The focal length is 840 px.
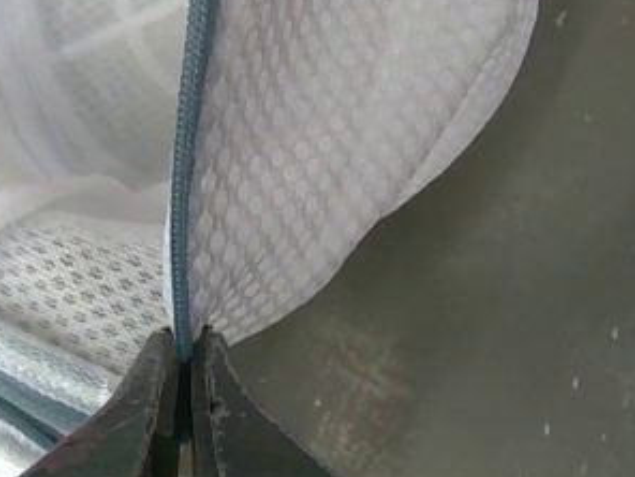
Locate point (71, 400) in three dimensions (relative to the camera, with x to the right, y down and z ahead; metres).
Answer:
(-0.046, 0.031, 0.155)

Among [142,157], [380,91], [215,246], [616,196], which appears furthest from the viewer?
[142,157]

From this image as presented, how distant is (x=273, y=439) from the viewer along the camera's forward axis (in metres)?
0.096

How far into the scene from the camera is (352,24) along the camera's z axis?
154mm

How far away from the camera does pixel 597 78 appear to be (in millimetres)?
220

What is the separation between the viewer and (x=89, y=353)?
0.156 m

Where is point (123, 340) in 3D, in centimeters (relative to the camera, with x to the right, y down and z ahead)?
(-3.7, 1.9, 15.5)

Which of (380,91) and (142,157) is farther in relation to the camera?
(142,157)

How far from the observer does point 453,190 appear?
0.230m

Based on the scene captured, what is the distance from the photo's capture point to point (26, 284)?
156mm

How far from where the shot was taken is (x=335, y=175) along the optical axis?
0.157 meters

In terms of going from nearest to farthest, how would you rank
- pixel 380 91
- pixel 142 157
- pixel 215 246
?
pixel 215 246
pixel 380 91
pixel 142 157

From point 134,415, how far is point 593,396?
0.153 metres

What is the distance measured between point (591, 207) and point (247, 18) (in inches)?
4.78

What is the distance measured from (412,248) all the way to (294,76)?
0.320 feet

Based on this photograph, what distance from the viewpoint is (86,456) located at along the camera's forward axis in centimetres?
8.7

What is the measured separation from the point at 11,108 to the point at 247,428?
0.560 ft

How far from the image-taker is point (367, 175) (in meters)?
0.164

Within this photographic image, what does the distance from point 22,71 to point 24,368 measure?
11.8cm

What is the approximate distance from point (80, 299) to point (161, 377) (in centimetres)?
4.7

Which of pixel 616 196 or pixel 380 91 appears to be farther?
pixel 616 196

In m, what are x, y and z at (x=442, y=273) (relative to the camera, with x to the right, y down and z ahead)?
(0.033, 0.009, 0.231)

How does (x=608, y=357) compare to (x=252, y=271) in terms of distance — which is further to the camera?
(x=608, y=357)
